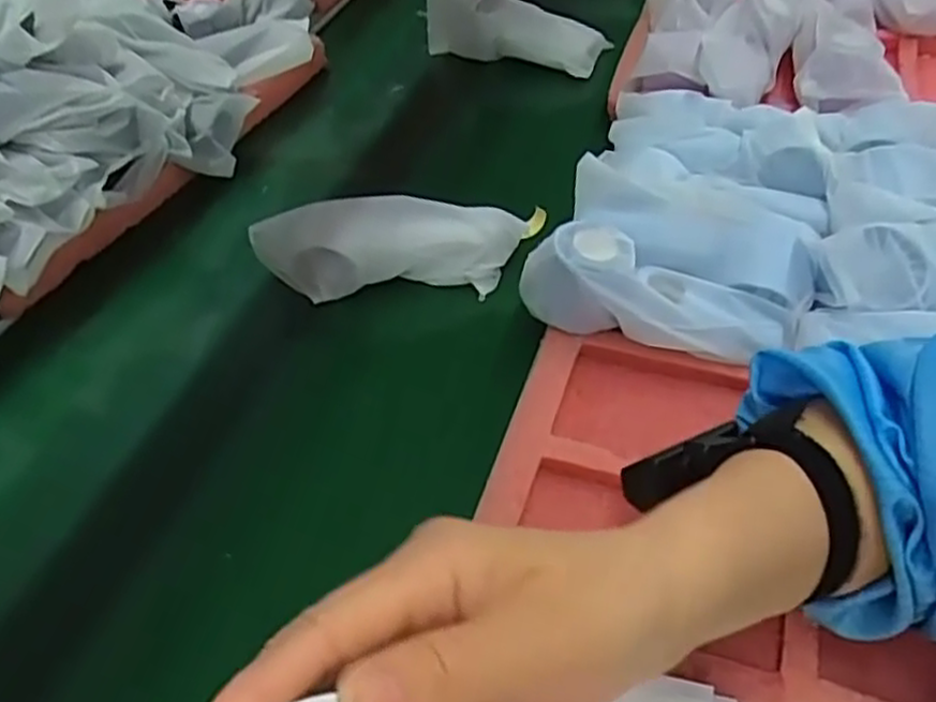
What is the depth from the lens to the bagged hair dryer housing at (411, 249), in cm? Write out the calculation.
Opposite edges: (249, 233), (537, 230)
Physical size across the view ~ 21.7 cm
Size in pixels = sqrt((537 - 249)**2 + (233 - 230)**2) = 288 px
Focal length ~ 770 px
Depth = focal length * physical size / size in pixels = 770 * 21.7 / 288 = 58.0 cm
